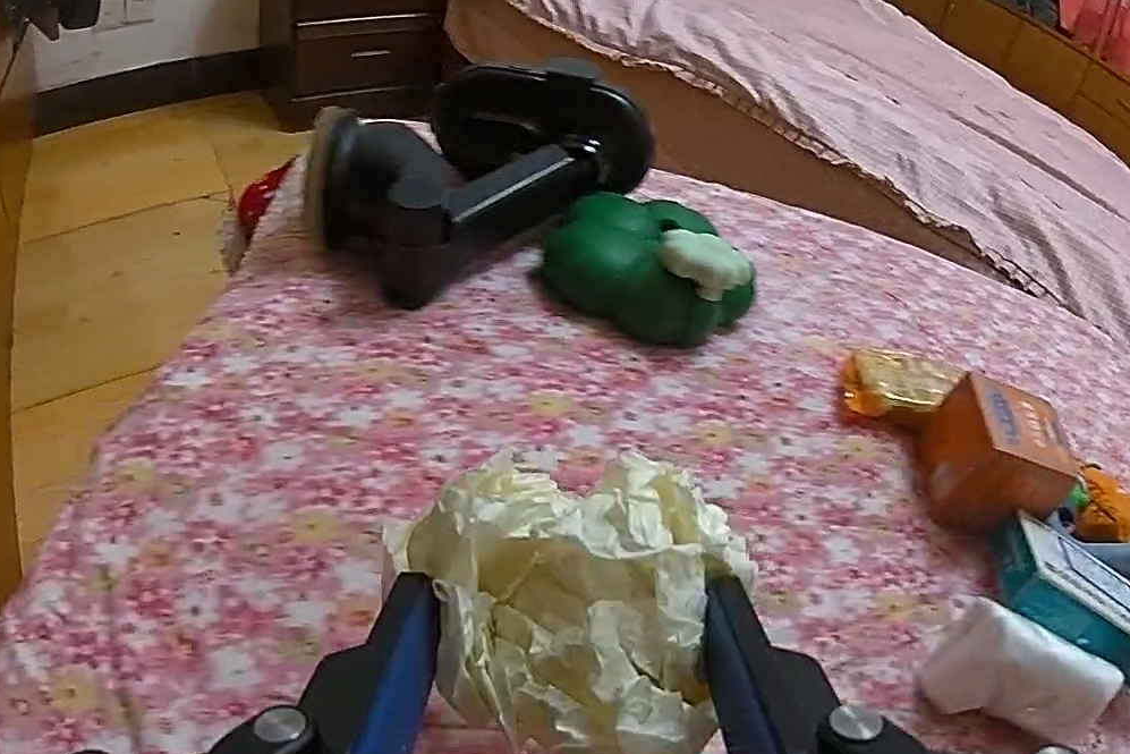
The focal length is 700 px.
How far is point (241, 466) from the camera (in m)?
0.19
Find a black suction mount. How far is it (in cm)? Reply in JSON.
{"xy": [570, 157], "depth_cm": 28.9}
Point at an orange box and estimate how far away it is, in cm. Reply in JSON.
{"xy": [992, 448], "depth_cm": 21.3}
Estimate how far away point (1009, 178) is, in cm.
81.2
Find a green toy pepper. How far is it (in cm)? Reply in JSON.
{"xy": [652, 269], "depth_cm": 26.8}
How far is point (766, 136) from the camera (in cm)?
94.1
